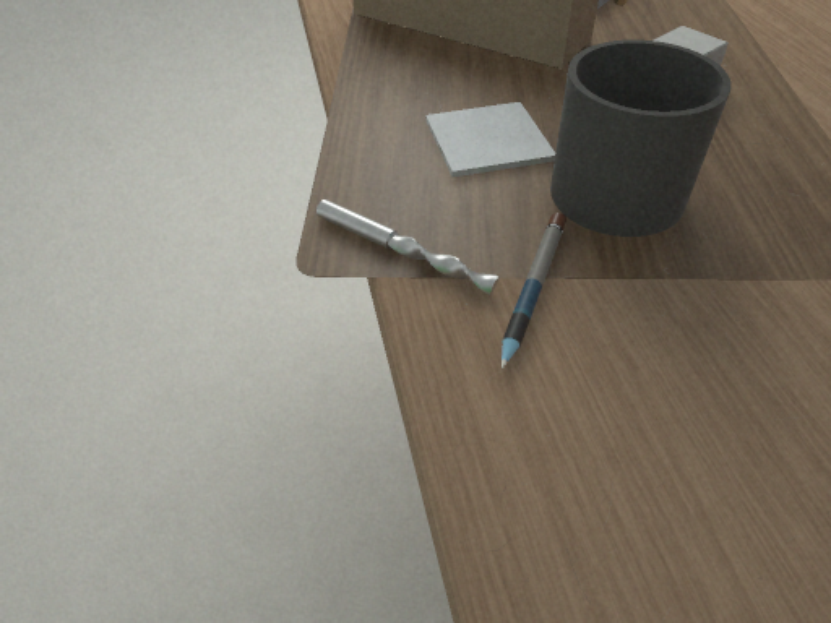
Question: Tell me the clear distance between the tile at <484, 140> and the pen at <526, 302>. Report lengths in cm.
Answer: 5.9 centimeters

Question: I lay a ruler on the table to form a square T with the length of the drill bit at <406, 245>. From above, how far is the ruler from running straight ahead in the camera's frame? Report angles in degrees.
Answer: 35°

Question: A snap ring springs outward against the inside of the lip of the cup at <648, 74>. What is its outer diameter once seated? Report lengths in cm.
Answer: 7.5 centimeters

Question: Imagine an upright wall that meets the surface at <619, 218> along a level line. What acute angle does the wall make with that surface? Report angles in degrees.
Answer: 1°

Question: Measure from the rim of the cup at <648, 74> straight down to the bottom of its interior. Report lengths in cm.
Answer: 7.3 centimeters

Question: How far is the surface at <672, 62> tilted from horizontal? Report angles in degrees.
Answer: 89°

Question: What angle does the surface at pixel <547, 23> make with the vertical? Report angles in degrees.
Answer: 0°

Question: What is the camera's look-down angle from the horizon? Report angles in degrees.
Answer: 47°

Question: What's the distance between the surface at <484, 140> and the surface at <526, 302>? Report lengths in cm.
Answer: 15.5 centimeters

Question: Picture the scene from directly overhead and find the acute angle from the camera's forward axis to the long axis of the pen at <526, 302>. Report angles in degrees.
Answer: 23°

